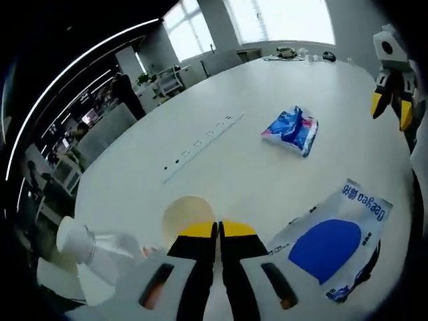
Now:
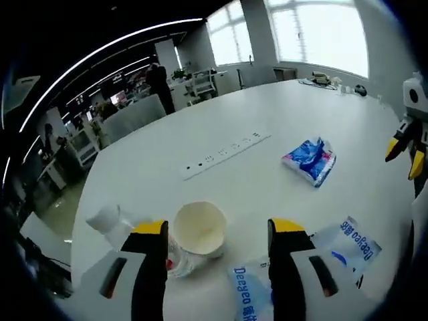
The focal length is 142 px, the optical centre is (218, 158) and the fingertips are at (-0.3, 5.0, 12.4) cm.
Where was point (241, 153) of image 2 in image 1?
[217, 139]
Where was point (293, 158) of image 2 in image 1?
[272, 132]
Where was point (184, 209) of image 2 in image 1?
[168, 210]
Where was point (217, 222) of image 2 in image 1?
[202, 214]
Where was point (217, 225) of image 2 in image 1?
[202, 217]
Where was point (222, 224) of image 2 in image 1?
[208, 215]
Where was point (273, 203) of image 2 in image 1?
[262, 183]
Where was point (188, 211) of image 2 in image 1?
[172, 211]
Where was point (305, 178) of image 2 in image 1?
[290, 149]
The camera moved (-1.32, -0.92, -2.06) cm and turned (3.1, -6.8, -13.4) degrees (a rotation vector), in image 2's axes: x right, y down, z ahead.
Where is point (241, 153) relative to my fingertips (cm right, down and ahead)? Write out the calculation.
Match in image 1: (217, 139)
Lens distortion: small
Corrected for the turn = (217, 139) rotated by (-3.1, 6.8, 13.4) degrees = (237, 149)
Disparity in x = 237 − 241 = -4 px, too small to triangulate
Depth by eye ≈ 37.0 cm
Right of the camera ≈ 6.1 cm
Down from the camera ≈ -1.5 cm
Offset = (right, down, depth) − fingertips = (6.1, -1.5, 37.0) − (-0.3, 5.0, 12.4) = (6.4, -6.5, 24.6) cm
Between the fingers? no
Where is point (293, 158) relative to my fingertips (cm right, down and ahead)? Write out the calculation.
Match in image 1: (272, 132)
Lens distortion: small
Corrected for the turn = (272, 132) rotated by (-3.1, 6.8, 13.4) degrees = (296, 154)
Disparity in y = 154 − 158 = -4 px, too small to triangulate
Depth by eye ≈ 30.0 cm
Right of the camera ≈ 17.7 cm
Down from the camera ≈ -0.2 cm
Offset = (right, down, depth) − fingertips = (17.7, -0.2, 30.0) − (-0.3, 5.0, 12.4) = (18.0, -5.2, 17.6) cm
Between the fingers? no
